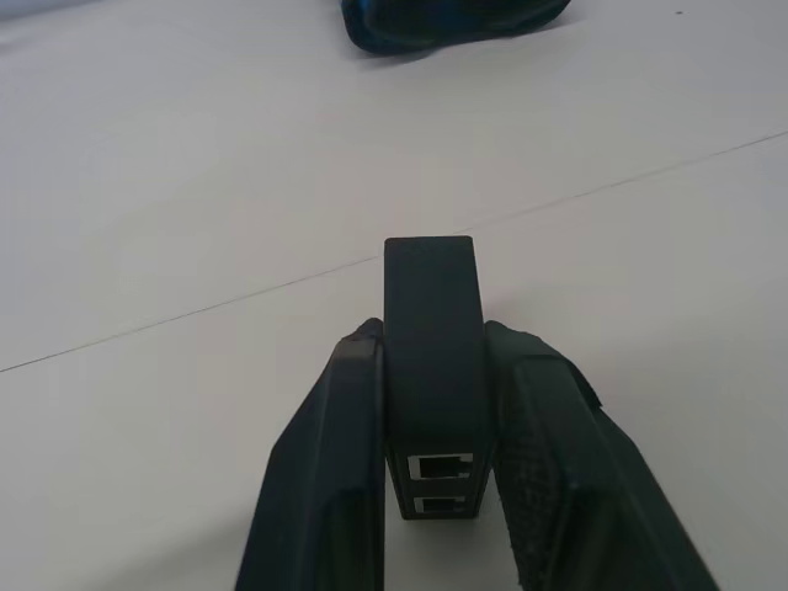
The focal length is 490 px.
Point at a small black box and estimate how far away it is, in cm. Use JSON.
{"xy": [429, 357], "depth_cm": 8.1}
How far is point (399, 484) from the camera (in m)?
0.087
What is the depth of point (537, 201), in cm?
18.9
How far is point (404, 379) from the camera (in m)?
0.079
